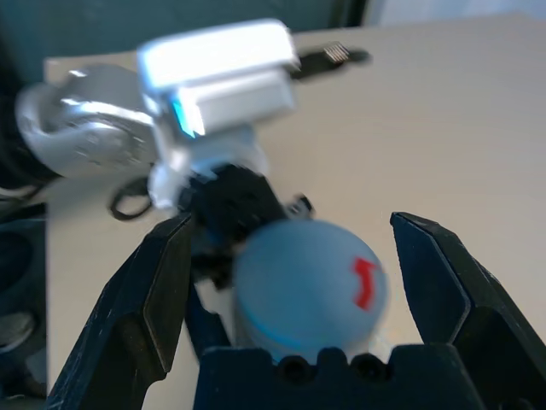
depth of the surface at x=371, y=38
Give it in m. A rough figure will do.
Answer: 0.69 meters
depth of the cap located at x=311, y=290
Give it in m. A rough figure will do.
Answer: 0.11 meters
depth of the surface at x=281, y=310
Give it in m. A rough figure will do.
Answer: 0.10 meters
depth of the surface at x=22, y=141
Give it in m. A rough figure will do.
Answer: 0.20 meters
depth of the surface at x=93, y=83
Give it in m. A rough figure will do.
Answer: 0.19 meters
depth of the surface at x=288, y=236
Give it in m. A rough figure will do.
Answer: 0.12 meters
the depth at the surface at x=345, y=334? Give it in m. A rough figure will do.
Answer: 0.10 meters
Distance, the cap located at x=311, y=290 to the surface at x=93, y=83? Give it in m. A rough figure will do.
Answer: 0.17 meters
